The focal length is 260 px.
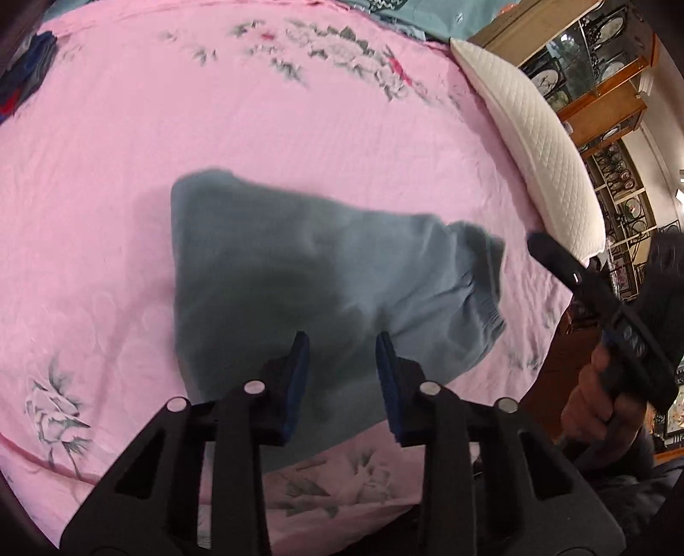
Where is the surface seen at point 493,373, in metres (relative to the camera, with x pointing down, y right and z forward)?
(0.110, 0.166, 0.239)

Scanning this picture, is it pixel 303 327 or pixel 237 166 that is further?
pixel 237 166

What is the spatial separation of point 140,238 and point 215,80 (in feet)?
0.60

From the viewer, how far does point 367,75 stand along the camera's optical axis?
30.6 cm

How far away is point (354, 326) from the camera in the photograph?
0.16 metres

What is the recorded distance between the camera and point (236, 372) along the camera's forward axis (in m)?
0.13

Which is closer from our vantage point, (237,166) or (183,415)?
(183,415)

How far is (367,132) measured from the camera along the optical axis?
0.27 m

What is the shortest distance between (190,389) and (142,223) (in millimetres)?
116

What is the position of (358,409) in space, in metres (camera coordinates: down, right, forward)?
(0.084, 0.010, 0.148)

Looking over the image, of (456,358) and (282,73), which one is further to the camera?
(282,73)

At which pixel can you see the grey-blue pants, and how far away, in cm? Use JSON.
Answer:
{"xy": [325, 282], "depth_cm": 15.9}

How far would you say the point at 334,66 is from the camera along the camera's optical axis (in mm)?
277

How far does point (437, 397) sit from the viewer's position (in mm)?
70

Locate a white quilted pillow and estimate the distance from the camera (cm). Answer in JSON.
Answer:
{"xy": [543, 141], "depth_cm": 41.0}

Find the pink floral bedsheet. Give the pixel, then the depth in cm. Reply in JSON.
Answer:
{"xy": [299, 128], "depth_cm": 22.6}

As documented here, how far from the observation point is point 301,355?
0.335ft

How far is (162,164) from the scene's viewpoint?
0.517 ft

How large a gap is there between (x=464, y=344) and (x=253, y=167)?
0.740ft

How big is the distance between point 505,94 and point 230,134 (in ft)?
2.06
